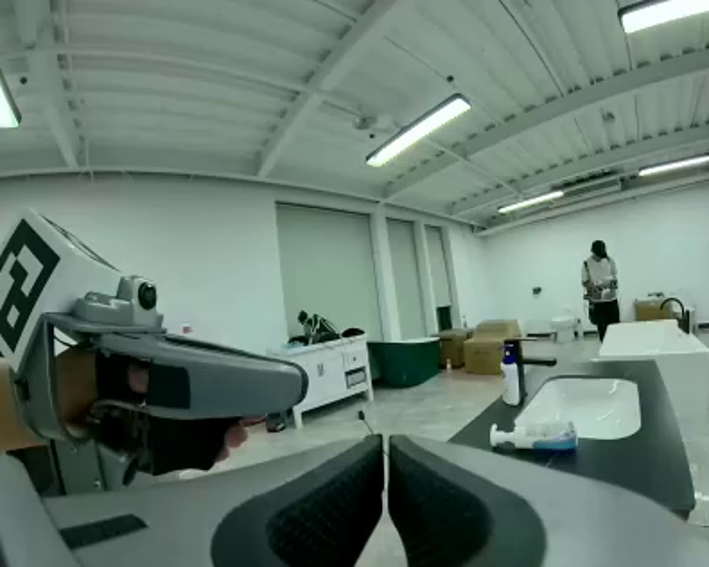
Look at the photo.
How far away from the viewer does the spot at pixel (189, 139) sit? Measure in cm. Roughly 254.3cm.
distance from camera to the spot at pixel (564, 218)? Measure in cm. Roughly 449.0cm.
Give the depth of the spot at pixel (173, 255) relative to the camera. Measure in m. Roughly 2.708m.
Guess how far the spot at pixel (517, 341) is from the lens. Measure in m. Roughly 0.730m.
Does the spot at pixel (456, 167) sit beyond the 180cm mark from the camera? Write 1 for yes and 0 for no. 1
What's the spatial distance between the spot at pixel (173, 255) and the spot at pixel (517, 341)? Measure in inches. Roughly 126.0in.
